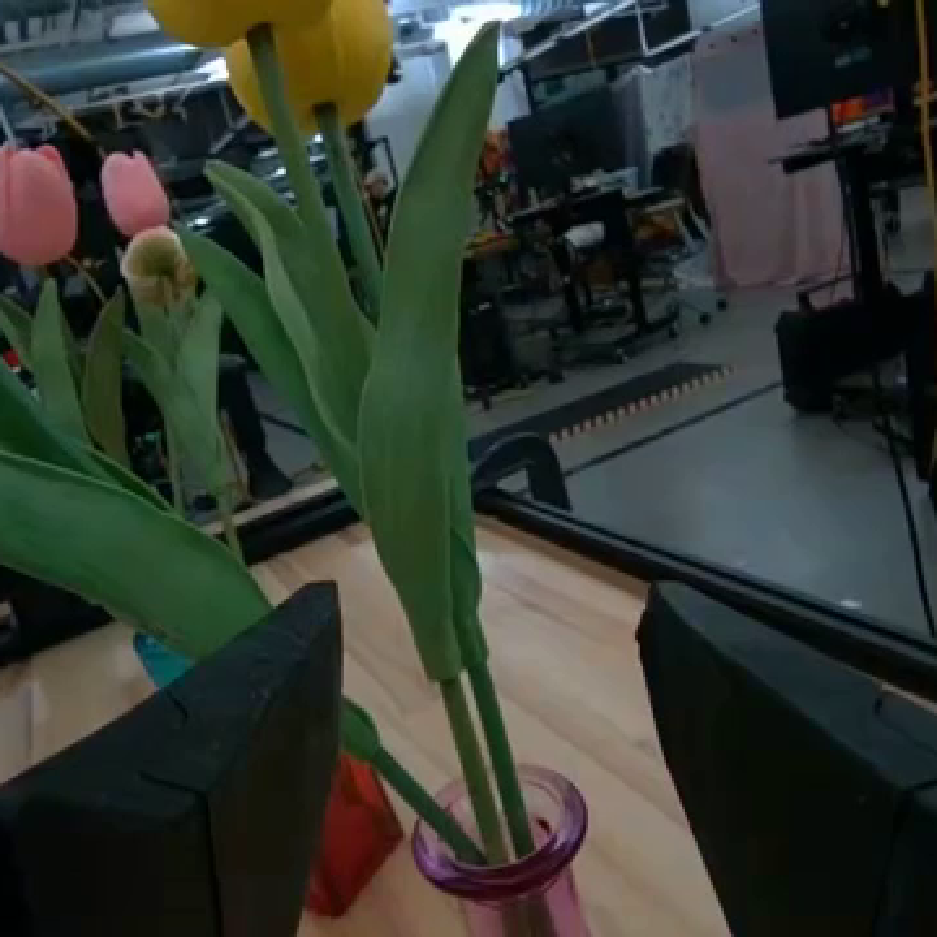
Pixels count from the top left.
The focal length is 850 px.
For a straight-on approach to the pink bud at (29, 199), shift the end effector 16.7 centimetres left and 4.0 centimetres up.
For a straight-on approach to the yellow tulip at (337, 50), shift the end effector 2.7 centimetres left and 7.5 centimetres up.
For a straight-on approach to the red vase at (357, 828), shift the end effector 3.8 centimetres left and 21.0 centimetres down.
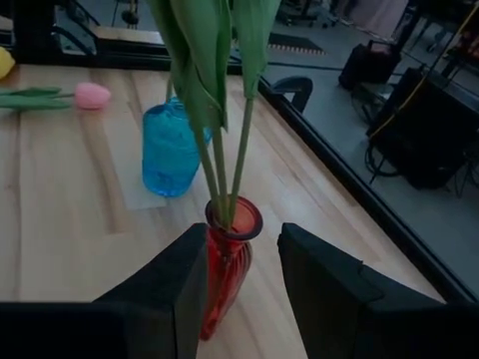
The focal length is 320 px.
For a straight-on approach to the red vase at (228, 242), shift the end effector 0.4 centimetres left and 4.9 centimetres down.
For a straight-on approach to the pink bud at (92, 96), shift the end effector 17.3 centimetres left and 1.1 centimetres up.
